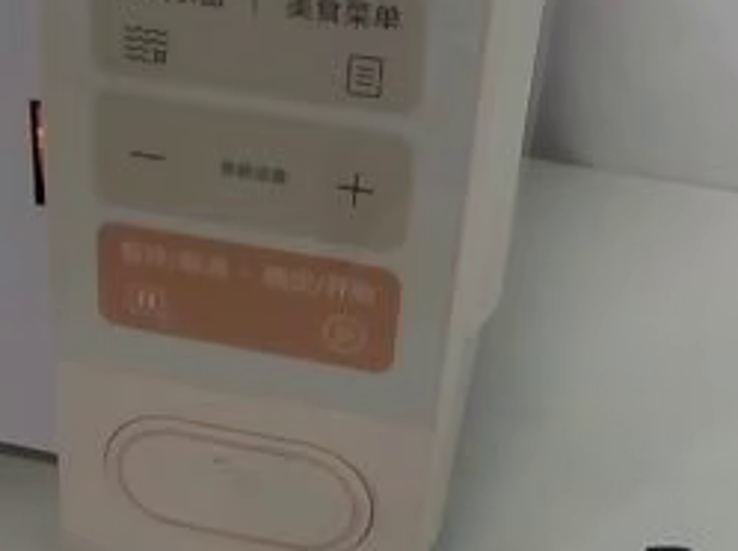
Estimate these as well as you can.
length the button at <208, 478> please
Use cm. Just the number. 5.5
